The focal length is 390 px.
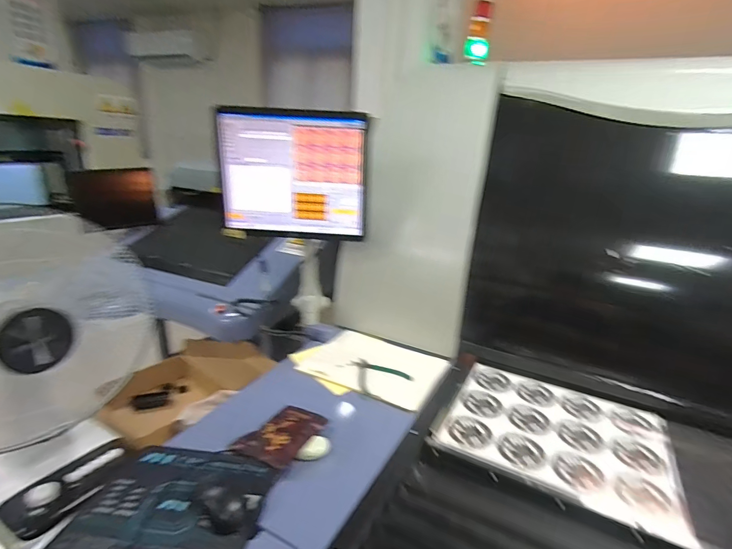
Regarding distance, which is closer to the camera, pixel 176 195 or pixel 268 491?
pixel 268 491

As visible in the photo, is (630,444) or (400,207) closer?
(630,444)

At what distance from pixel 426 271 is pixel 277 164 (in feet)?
1.532

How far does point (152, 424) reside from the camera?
1.177 metres

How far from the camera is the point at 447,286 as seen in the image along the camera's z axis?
101.6cm

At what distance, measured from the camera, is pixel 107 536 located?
21.25 inches

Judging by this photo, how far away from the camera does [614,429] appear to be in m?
0.768

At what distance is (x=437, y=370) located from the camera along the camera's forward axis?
0.953m

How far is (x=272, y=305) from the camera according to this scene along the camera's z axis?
62.93 inches

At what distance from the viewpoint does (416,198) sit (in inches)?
39.10

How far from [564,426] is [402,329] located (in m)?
0.445

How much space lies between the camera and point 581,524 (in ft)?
1.858

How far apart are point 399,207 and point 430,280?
0.678ft

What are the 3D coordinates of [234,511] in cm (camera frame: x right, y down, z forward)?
(-19.2, 34.9, 57.2)

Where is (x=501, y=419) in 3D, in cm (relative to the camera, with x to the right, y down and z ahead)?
(28.5, 30.4, 78.8)

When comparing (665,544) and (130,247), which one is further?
(130,247)

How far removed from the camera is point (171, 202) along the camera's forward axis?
231.6 centimetres

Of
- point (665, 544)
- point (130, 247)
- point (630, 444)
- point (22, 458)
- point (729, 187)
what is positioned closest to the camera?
point (665, 544)

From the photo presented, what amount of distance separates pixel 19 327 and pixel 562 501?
3.283ft

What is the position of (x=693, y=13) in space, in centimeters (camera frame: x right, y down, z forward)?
(174.4, -138.3, 200.4)

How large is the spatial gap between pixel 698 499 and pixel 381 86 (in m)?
1.808

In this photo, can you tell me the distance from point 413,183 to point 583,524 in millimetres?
772

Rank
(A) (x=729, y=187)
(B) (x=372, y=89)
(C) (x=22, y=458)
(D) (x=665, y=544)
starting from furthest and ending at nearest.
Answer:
(B) (x=372, y=89) > (C) (x=22, y=458) > (A) (x=729, y=187) > (D) (x=665, y=544)
